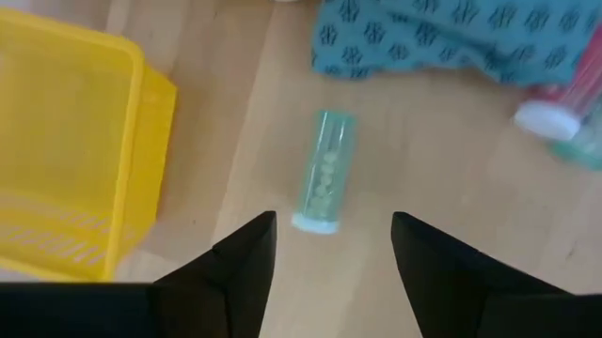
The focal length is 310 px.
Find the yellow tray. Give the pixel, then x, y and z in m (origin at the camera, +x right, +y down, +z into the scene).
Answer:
(66,149), at (-0.144, -0.014, 0.183)

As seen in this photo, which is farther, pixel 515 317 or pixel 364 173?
pixel 364 173

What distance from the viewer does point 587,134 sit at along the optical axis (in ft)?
0.49

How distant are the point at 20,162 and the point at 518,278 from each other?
25.3 cm

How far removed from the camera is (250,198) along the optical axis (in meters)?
0.18

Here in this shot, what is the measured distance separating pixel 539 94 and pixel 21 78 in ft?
0.94

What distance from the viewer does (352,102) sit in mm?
169

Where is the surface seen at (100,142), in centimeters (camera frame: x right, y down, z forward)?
(-12.2, -1.8, 18.1)

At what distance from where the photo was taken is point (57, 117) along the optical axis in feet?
0.59

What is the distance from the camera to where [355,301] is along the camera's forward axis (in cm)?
18.0

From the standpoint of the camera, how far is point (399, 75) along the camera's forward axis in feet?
0.54

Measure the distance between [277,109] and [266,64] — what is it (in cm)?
2.6

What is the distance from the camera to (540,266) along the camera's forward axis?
17.1 cm

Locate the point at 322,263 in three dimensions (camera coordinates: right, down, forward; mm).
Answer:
(11, 54, 179)

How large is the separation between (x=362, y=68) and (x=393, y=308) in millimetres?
138

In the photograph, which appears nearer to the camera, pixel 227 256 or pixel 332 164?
pixel 227 256

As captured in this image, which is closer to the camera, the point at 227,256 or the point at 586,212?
the point at 227,256

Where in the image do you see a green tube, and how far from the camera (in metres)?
[324, 169], 0.168 metres

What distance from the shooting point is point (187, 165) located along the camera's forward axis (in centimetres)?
17.8
